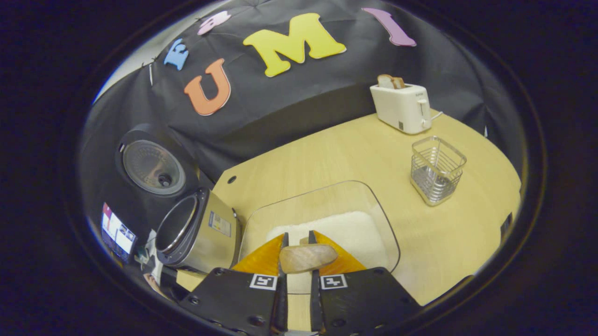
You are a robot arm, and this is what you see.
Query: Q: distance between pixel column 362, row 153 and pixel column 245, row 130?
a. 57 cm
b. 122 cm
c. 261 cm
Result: a
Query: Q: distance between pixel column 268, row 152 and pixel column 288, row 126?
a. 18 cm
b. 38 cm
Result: a
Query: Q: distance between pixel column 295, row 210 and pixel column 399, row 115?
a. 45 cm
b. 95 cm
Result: a
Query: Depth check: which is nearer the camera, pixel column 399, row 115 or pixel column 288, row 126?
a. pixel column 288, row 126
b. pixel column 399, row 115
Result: b
